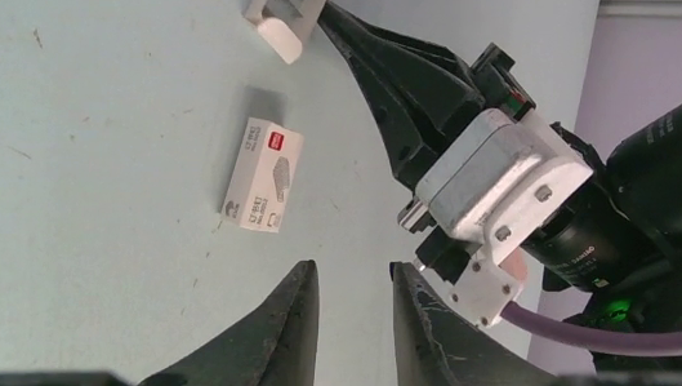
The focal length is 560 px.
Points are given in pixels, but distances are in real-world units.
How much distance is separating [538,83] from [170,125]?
48.1 cm

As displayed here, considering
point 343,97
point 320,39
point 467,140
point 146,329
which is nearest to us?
point 467,140

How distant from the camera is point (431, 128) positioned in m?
0.251

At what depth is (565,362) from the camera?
2.709 feet

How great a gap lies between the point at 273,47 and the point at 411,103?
79 millimetres

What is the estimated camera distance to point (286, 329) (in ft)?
0.310

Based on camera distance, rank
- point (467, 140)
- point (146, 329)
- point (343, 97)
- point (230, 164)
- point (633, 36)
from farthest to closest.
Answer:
point (633, 36) → point (343, 97) → point (230, 164) → point (146, 329) → point (467, 140)

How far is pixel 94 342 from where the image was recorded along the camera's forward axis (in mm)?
243

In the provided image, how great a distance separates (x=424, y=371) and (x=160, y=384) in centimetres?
3.6

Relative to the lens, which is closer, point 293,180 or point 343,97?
point 293,180

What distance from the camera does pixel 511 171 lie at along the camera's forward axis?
17.7 cm

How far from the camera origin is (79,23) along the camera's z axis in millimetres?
212

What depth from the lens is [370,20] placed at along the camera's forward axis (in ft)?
1.158

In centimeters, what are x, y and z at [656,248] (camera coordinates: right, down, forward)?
(15.7, 2.8, 26.8)

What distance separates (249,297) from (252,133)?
9.6 cm

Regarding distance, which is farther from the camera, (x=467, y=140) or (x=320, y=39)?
(x=320, y=39)

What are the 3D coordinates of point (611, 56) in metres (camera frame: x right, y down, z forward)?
(0.386, -0.195, 0.777)

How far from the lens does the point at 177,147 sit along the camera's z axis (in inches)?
10.13

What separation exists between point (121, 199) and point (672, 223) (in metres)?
0.249

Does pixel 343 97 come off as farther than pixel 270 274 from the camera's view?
Yes

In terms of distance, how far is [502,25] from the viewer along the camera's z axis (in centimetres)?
51.2

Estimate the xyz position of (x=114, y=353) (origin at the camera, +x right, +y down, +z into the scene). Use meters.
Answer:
(-0.102, 0.072, 0.251)

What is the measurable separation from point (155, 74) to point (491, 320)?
17.1 centimetres
